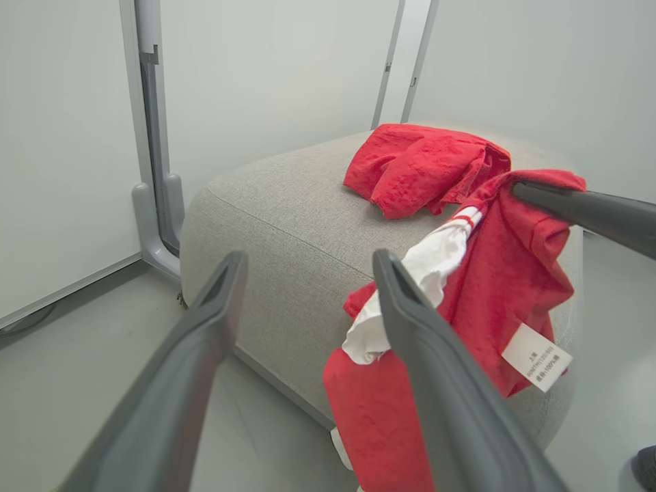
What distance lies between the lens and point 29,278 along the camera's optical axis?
1.829 ft

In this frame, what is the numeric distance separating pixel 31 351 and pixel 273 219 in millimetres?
548

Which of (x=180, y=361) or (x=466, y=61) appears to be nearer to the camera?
(x=180, y=361)

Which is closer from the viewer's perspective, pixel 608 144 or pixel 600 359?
pixel 600 359

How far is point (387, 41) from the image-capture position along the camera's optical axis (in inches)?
49.96

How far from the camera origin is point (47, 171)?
1.707 ft

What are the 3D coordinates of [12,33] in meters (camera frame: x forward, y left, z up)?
(0.412, 0.431, 0.291)

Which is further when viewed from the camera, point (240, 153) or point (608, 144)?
point (608, 144)

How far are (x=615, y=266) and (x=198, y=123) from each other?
1.354 metres

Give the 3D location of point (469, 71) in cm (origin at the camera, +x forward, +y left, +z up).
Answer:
(118.7, -51.5, 63.5)

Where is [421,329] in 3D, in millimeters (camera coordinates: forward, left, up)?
(69, -19, -17)

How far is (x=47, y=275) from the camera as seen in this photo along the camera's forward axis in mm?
585

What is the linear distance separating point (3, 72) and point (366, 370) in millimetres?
606

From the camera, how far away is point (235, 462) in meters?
0.496

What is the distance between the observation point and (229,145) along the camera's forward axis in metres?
0.854

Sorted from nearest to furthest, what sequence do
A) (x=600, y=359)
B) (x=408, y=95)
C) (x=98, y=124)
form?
(x=98, y=124) < (x=600, y=359) < (x=408, y=95)

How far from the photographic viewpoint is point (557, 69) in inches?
40.65

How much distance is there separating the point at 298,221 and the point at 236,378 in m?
0.357

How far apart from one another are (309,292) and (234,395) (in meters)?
0.314

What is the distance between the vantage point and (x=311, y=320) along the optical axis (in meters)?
0.402

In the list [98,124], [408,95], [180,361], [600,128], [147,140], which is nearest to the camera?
[180,361]

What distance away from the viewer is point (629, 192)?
1030 mm

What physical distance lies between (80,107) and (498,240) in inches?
25.51
